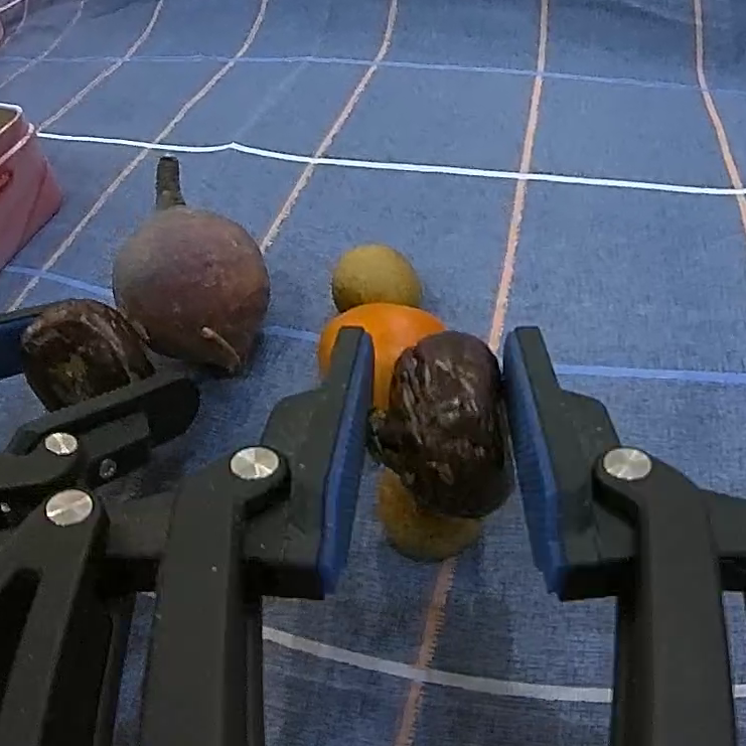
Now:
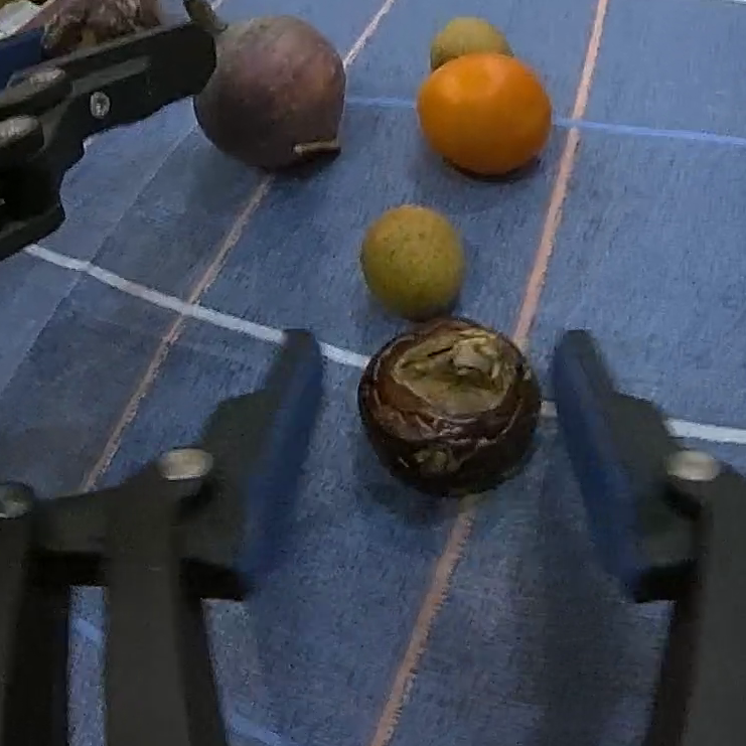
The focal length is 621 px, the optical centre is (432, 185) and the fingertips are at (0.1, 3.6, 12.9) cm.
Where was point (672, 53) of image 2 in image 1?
[593, 253]
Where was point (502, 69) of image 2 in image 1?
[408, 324]
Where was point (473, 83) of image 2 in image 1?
[376, 342]
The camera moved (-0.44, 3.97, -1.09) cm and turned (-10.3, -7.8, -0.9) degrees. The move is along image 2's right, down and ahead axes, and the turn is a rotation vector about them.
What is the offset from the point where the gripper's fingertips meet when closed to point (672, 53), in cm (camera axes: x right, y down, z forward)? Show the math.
Match in image 1: (593, 253)
Lens distortion: too large to triangulate
Estimated depth ≈ 20.8 cm
Right of the camera ≈ 8.6 cm
Down from the camera ≈ -4.7 cm
Offset = (right, down, depth) - fingertips = (8.6, -4.7, 20.8) - (0.1, 3.6, 12.9) = (8.5, -8.3, 7.9) cm
Between the fingers? no
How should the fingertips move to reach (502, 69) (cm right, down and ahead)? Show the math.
Match in image 1: (408, 324)
Lens distortion: small
Corrected for the turn = (408, 324) rotated by (10.3, 7.8, 0.9) degrees = (491, 211)
Disparity in y = 211 - 69 = 142 px
Pixels from centre = 211 - 185 = 26 px
Depth = (focal length * move down - pixels from centre * move ahead) / disparity = (621 * 3.97 - 26 * (-1.09)) / 142 = (2465.37 - (-28.34)) / 142 = 2493.71 / 142 = 17.6 cm
Right of the camera = (x - centre x) * depth / focal length = (502 - 432) * 17.6 / 621 = 2.0 cm
Down from the camera = (y - centre y) * depth / focal length = (69 - 185) * 17.6 / 621 = -3.3 cm
Offset = (right, down, depth) - fingertips = (2.0, -3.3, 17.6) - (0.1, 3.6, 12.9) = (1.9, -6.9, 4.7) cm
Between the fingers? no
